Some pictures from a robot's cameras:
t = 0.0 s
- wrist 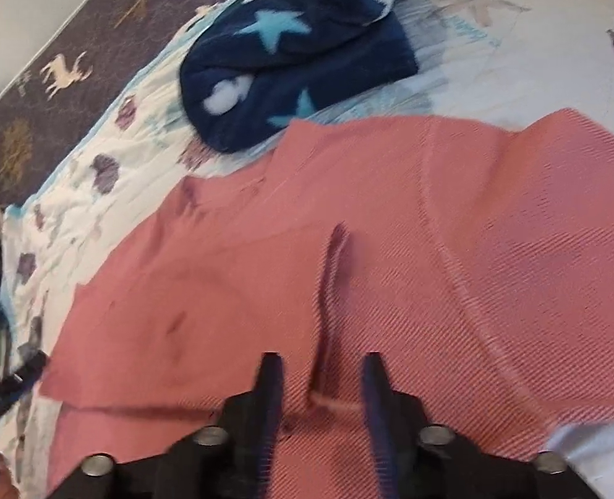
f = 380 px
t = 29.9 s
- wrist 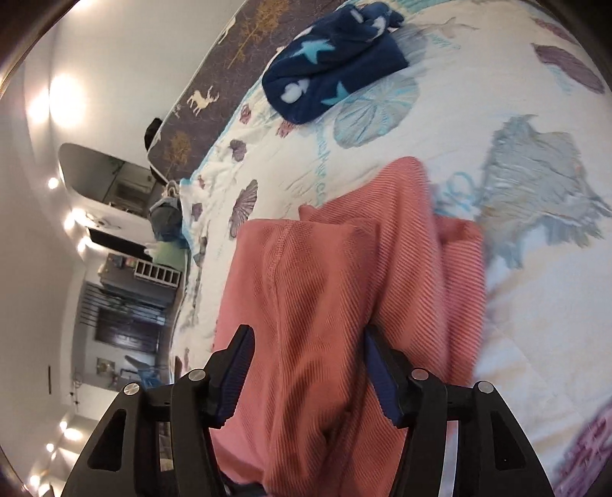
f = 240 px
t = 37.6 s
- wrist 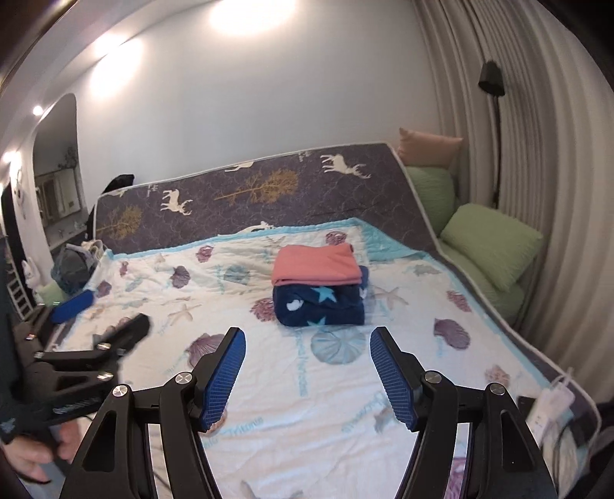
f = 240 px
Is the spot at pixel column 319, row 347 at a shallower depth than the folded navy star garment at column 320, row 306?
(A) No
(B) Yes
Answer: B
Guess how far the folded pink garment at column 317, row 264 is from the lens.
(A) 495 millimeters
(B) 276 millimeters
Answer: A
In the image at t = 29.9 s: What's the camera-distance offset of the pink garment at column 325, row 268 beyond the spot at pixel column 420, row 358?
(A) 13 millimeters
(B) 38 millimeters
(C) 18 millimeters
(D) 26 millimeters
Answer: B
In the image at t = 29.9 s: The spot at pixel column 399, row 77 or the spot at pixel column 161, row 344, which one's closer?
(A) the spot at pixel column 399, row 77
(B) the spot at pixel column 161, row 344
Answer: A
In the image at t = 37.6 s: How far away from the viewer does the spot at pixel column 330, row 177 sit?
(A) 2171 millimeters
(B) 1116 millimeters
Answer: B
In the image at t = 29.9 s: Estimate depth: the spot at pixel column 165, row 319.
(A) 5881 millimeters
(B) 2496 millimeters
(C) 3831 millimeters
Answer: C
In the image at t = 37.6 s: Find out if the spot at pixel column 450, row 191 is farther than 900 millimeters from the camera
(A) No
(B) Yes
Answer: B
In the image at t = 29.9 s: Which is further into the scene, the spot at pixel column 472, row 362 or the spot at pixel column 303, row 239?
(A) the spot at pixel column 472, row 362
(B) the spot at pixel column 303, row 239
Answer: B
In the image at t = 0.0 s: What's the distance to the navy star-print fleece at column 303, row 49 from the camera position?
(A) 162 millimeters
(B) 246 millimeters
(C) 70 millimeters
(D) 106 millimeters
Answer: B
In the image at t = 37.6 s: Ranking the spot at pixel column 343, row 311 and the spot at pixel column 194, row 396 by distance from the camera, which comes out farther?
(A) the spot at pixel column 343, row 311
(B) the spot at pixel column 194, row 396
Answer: A
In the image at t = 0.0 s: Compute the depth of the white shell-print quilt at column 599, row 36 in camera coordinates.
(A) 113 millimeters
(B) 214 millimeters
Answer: B
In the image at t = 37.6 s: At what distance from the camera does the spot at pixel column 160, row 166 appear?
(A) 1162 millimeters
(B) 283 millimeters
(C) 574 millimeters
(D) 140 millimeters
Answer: A
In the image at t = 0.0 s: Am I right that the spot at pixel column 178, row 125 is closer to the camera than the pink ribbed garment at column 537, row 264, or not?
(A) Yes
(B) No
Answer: B
